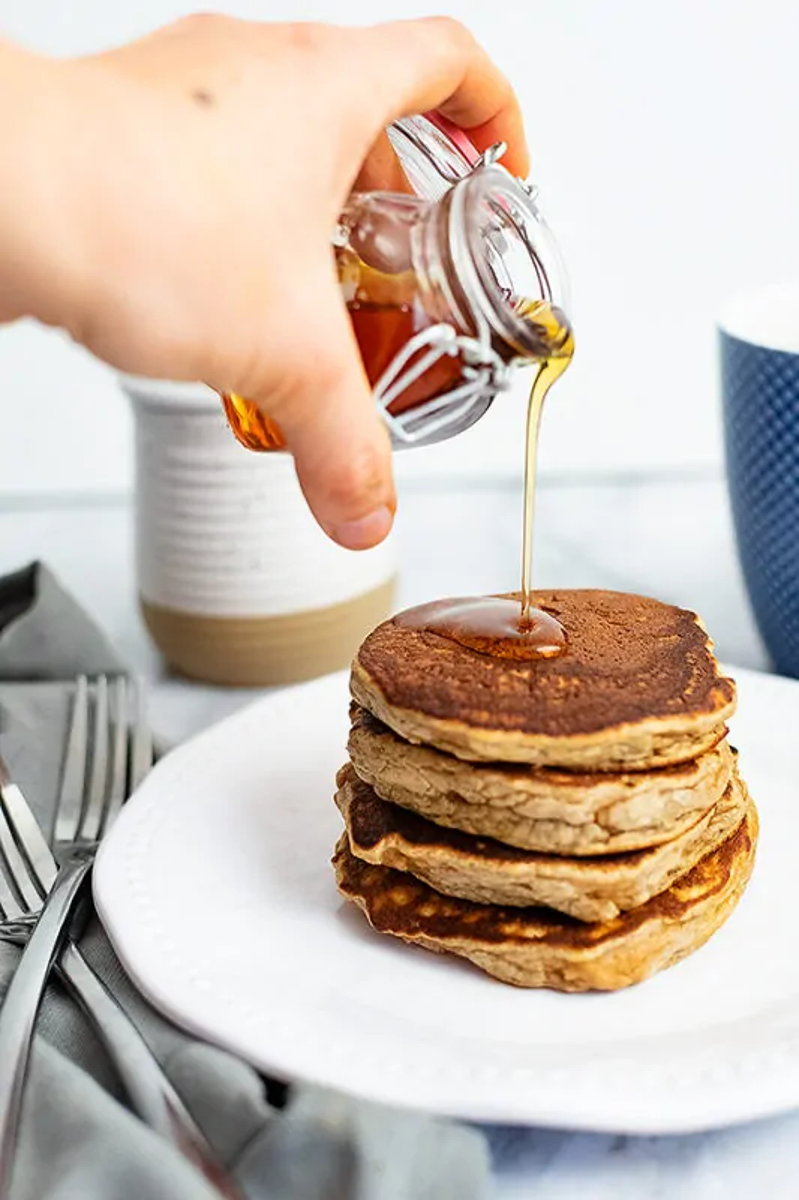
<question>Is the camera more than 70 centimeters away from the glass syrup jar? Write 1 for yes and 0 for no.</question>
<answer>0</answer>
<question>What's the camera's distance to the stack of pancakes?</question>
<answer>55.9 centimeters</answer>
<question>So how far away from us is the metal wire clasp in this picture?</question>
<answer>55.0 centimeters</answer>
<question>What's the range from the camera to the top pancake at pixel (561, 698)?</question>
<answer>57.4 centimeters</answer>
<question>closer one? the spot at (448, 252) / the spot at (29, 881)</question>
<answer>the spot at (448, 252)</answer>
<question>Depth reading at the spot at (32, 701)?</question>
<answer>72.9 centimeters</answer>
